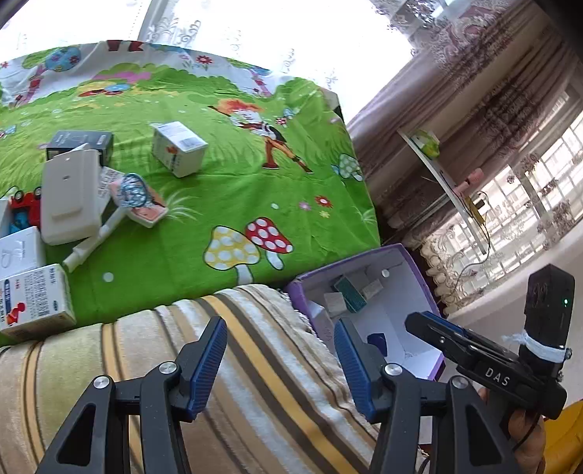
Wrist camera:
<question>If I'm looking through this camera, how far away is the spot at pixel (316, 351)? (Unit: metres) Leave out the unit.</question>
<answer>0.171</answer>
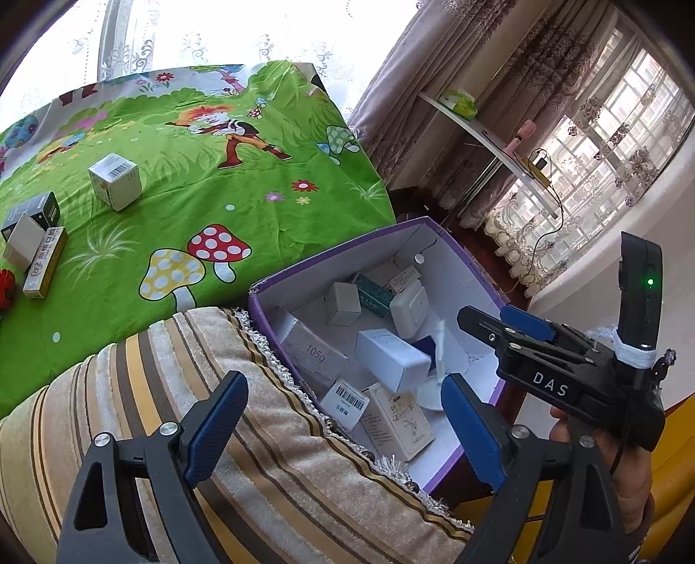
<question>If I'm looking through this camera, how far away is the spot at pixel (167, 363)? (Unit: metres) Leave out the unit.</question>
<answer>0.123</answer>
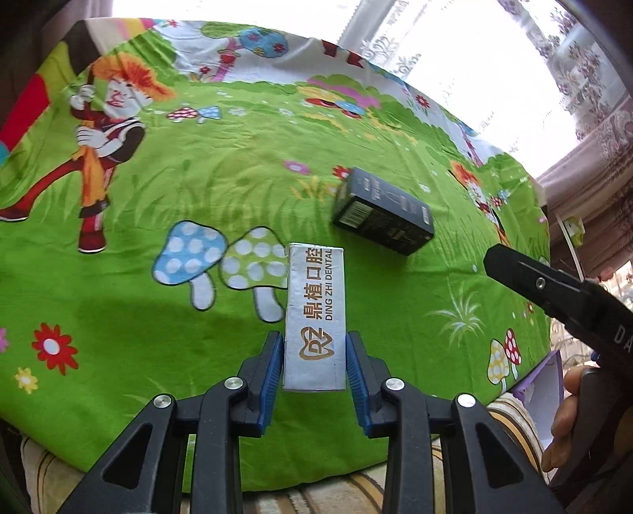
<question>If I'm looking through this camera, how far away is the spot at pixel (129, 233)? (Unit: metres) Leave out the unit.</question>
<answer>0.134</answer>
